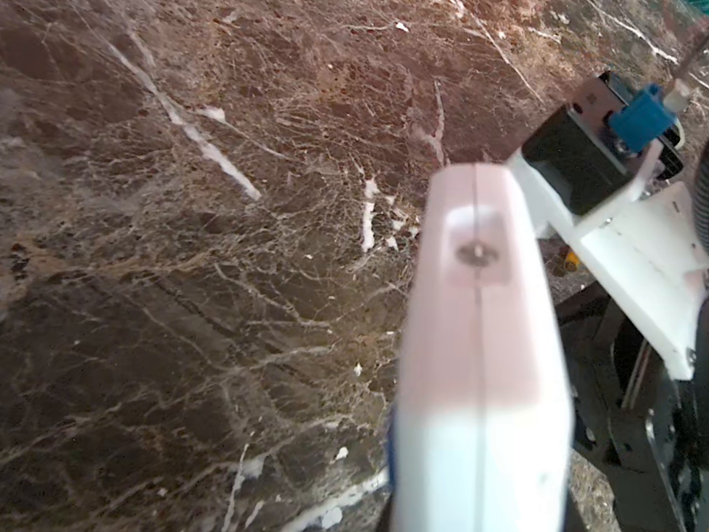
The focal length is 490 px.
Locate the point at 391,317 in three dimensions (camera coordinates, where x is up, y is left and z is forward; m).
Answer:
(-0.022, -0.020, 0.245)

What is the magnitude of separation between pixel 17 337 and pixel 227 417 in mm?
69

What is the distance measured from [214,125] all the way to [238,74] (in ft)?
0.10

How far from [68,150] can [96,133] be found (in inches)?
0.45

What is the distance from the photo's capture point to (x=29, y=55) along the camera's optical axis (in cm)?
21.7

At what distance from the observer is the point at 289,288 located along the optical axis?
229 mm

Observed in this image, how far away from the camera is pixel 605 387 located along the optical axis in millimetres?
164

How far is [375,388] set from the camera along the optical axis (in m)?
0.23

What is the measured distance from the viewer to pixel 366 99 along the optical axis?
0.28 meters

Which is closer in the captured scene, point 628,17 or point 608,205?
point 608,205

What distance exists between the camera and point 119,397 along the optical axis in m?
0.20

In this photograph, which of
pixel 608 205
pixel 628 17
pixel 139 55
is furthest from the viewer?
pixel 628 17

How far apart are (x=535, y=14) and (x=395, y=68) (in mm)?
189

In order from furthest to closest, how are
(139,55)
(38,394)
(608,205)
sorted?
(139,55) → (38,394) → (608,205)

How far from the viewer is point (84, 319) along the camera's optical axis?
19.8cm

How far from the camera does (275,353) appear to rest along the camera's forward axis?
0.22 meters

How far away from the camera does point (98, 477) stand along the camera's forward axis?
188 mm

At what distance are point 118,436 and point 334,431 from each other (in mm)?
73

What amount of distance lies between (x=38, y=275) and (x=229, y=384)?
0.07m

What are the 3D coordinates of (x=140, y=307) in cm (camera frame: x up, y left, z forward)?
(-1.2, 7.3, 20.6)

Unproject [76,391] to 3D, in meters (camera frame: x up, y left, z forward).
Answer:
(-0.036, 0.085, 0.192)

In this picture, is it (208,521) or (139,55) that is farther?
(139,55)
